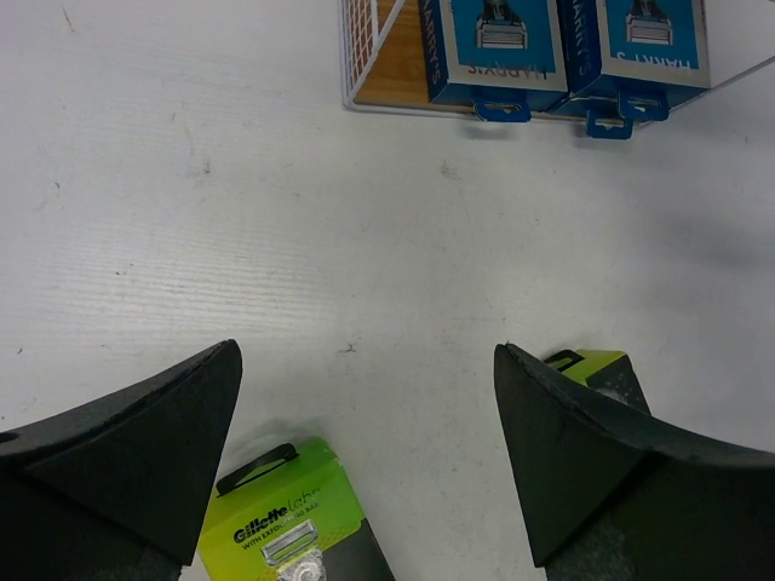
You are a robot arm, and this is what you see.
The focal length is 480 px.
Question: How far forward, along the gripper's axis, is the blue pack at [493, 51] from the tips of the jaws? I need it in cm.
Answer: Something like 30.0 centimetres.

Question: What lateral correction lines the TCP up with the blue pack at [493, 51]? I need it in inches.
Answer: 3.3 inches right.

